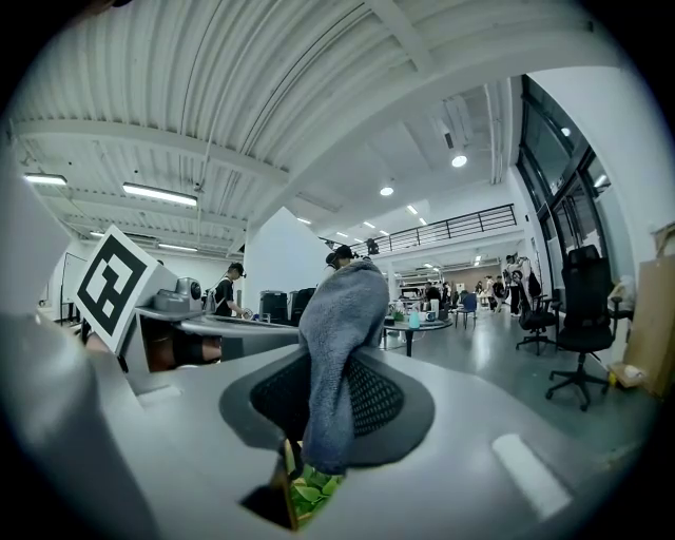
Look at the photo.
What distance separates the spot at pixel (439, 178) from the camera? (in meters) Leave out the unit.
5.26
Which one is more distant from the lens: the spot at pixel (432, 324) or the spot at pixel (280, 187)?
spot at pixel (280, 187)
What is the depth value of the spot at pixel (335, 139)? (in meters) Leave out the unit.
1.25
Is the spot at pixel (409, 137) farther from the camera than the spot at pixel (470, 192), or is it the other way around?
spot at pixel (470, 192)
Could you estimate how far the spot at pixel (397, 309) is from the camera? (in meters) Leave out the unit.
1.64
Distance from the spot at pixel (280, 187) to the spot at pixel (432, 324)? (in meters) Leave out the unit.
2.43
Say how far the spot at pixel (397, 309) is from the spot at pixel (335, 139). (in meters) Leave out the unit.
1.83
